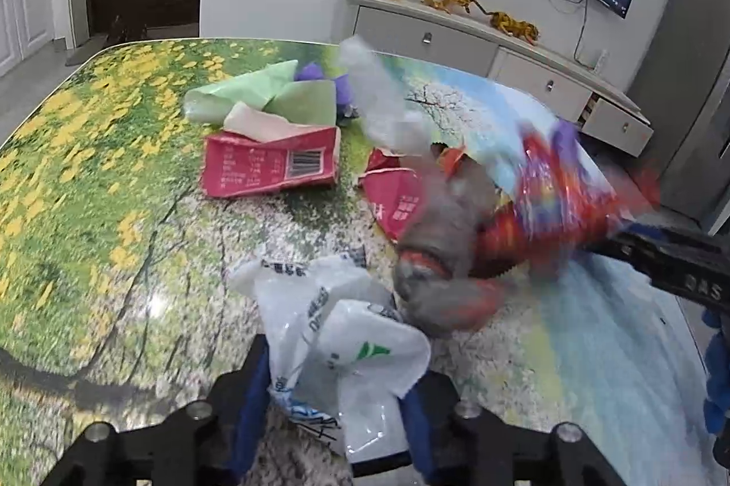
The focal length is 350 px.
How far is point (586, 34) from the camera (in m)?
1.217
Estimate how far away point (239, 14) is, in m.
1.236
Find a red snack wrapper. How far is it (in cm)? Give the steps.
Location: (242, 166)
Edge pixels: (204, 165), (338, 159)
Apparent span = sqrt((338 - 204)^2 + (165 - 159)^2) = 134 px
Actual span ≈ 7.0 cm
Depth = focal length * actual span / apparent span = 350 * 7.0 / 134 = 18.3 cm
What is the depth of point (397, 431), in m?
0.086
